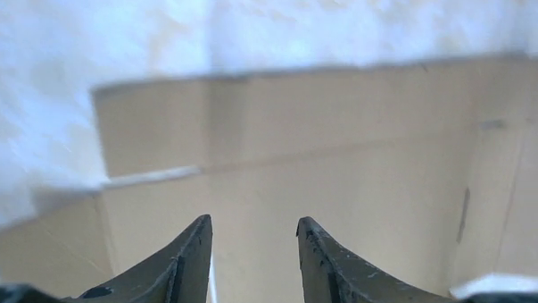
What is the forward (approach-axis) distance from the jaw tips to the box at column 411, row 162?
(A) 0.223 m (B) 0.124 m
B
Estimate the left/right move needed to align the gripper with the box at column 411, row 162.
(A) left by 0.130 m (B) right by 0.130 m
B
